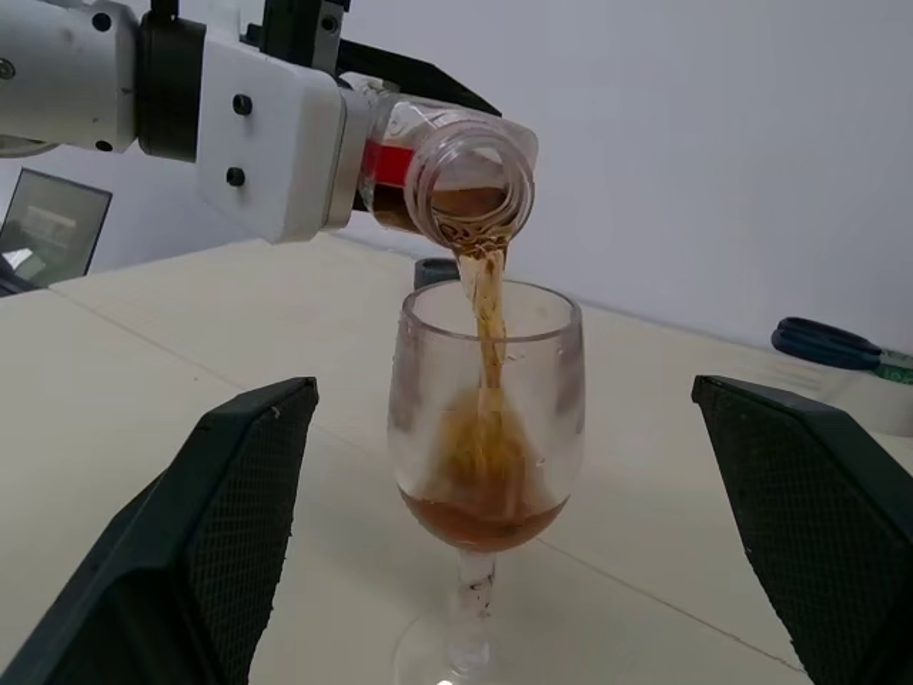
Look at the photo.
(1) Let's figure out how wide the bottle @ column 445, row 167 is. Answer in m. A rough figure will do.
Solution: I'd put it at 0.05 metres.
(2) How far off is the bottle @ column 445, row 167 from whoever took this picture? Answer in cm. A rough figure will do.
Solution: The camera is 15 centimetres from the bottle @ column 445, row 167.
